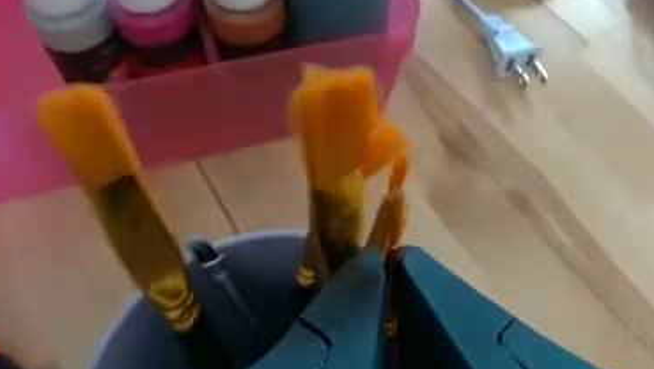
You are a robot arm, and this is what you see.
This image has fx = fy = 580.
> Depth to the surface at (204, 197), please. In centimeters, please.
The surface at (204, 197) sits about 28.1 centimeters away.
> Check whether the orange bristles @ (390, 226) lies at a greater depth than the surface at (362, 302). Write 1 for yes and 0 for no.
1
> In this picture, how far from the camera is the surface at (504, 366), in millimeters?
Somewhere near 62 millimeters.
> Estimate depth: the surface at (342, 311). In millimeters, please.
Around 77 millimeters.
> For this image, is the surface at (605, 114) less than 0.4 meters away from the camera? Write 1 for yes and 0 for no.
1
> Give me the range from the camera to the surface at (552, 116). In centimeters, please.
Maybe 30.4 centimeters.
